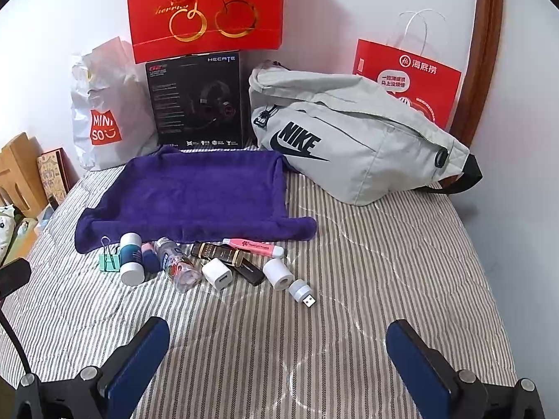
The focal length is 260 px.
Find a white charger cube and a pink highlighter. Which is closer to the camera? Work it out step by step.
White charger cube: at (217, 274), depth ≈ 30.8 cm
Pink highlighter: at (253, 247), depth ≈ 35.5 cm
Compare the depths: 30.8 < 35.5
Answer: white charger cube
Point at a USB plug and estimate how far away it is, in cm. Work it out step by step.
Position in the image: (303, 293)
Edges: (293, 282), (311, 305)
Apparent size = sqrt((311 - 293)^2 + (305 - 282)^2) = 29 px
Actual size ≈ 3.6 cm
Distance from the camera = focal length * actual size / apparent size = 260 * 3.6 / 29 = 32.3 cm
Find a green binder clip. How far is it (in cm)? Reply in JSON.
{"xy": [110, 260], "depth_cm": 32.7}
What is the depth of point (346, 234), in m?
0.391
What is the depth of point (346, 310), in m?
0.307
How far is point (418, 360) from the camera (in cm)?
7.7
